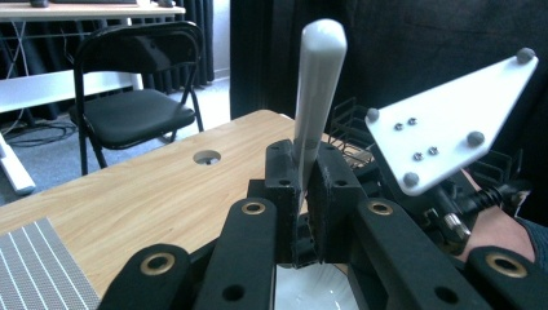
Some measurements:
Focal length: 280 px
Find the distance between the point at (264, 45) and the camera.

Looking through the camera, the point at (264, 45) is about 1.459 m away.

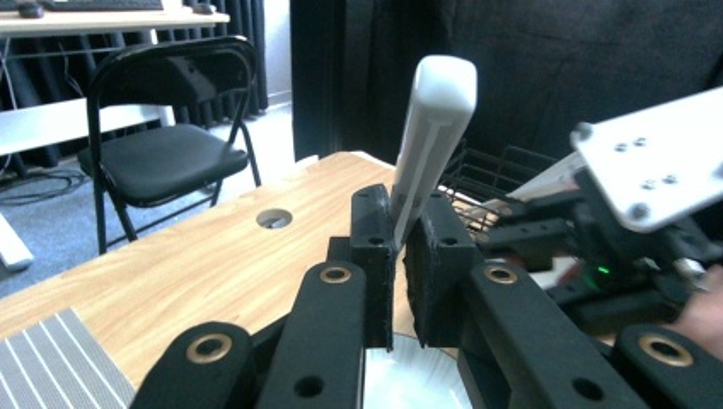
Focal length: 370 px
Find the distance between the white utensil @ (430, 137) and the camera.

Looking through the camera, the white utensil @ (430, 137) is about 0.063 m away.

